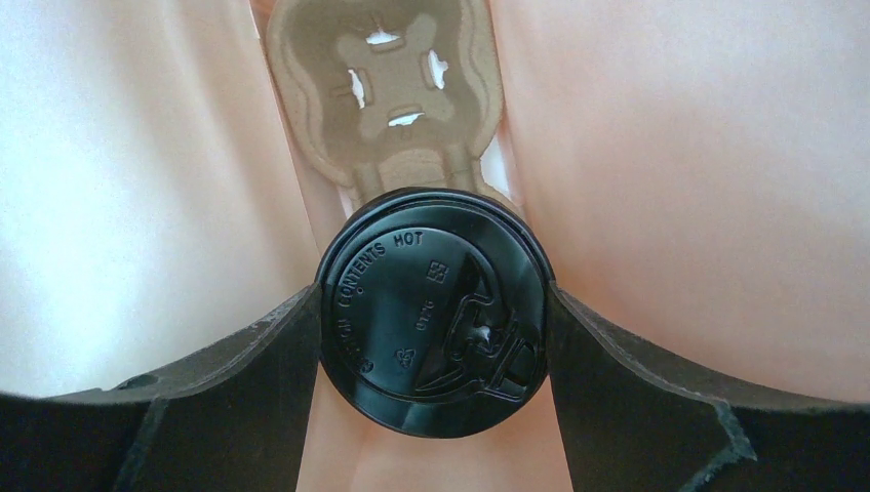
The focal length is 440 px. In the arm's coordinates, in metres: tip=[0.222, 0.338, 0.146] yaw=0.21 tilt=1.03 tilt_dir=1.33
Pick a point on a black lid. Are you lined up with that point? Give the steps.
Black lid: at (436, 272)
Spot straight below the gripper: (434, 296)
Offset right in the image ≈ -0.003 m
Offset up in the image ≈ 0.009 m
Image right, in the arm's axes = (cos(yaw), sin(yaw)) = (cos(0.21), sin(0.21)) = (0.978, 0.208)
Image up, in the arm's axes = (-sin(yaw), cos(yaw)) = (-0.208, 0.978)
Move = offset right · image right + offset up · image up = -0.003 · (0.978, 0.208) + 0.009 · (-0.208, 0.978) = (-0.005, 0.008) m
New position = tip + move = (0.222, 0.338) + (-0.005, 0.008) = (0.217, 0.346) m
Length of the move = √((-0.005)² + 0.008²) = 0.009 m
Lined up (within 0.02 m)? 0.009 < 0.02, so yes
